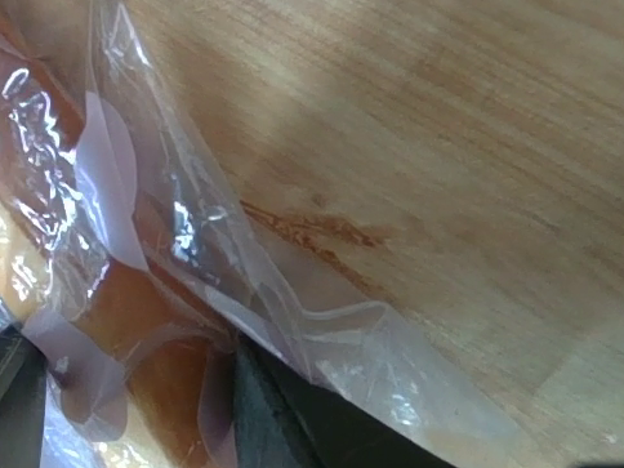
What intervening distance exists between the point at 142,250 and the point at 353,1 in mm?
48

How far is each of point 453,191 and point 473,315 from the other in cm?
2.2

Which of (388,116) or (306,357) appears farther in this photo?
(306,357)

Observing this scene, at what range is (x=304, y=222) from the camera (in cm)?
12.9

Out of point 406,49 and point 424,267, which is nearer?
point 406,49

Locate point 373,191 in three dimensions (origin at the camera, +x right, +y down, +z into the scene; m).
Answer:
(0.008, -0.006, 0.120)

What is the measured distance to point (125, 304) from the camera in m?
0.12

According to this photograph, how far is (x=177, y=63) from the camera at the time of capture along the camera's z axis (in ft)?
0.39

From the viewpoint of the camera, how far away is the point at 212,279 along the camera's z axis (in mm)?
127

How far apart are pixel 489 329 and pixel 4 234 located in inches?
2.89

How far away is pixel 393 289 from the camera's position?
0.13 m

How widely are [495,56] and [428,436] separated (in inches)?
2.71

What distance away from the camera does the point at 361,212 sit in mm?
123

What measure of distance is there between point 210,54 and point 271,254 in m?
0.03

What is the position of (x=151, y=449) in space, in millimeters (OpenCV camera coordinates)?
(-25, 34, 130)

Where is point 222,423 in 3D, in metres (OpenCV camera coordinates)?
(-0.015, 0.031, 0.137)

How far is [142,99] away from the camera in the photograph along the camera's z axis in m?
0.12

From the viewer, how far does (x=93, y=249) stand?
121mm

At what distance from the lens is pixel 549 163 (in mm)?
107
